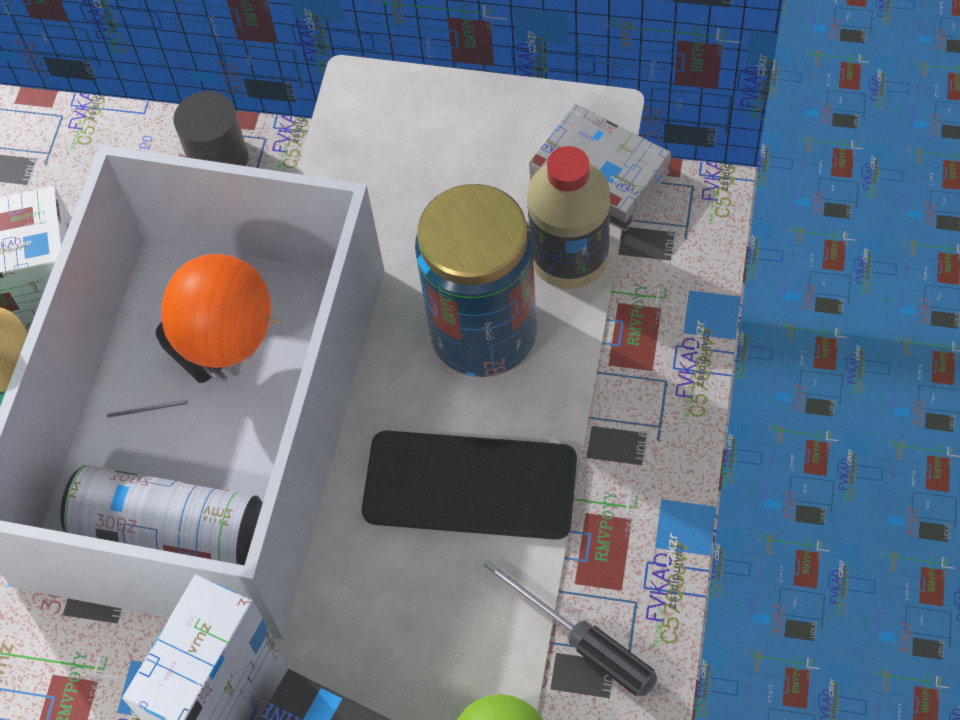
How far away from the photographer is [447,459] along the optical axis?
1201 mm

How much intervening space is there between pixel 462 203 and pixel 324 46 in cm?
72.5

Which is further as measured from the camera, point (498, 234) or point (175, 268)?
point (175, 268)

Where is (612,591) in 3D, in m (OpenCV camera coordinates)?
(0.092, 0.161, 1.159)

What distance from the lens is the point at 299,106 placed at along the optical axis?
1.913 metres

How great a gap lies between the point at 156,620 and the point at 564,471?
0.305 metres

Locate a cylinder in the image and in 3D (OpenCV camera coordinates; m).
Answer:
(210,129), at (-0.208, -0.178, 1.292)

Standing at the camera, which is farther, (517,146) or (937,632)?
(937,632)

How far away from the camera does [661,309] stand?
1.261m

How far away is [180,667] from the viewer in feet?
3.207

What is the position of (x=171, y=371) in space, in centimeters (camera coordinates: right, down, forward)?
(-23.1, 0.9, 125.3)

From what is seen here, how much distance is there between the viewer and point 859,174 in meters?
2.309

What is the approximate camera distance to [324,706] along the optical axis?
3.436 ft

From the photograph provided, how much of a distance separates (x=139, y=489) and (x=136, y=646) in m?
0.110

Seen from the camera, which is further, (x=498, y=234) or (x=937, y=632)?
(x=937, y=632)

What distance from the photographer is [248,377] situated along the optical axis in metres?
1.247

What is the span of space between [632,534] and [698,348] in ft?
0.515

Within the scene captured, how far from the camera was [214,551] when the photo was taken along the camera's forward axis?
3.740 ft
